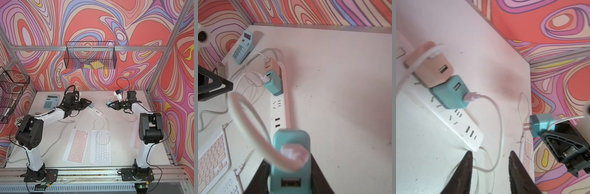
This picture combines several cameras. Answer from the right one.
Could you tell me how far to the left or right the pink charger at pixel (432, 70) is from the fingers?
left 6.5 cm
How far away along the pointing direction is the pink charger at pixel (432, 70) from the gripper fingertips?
6.1 cm
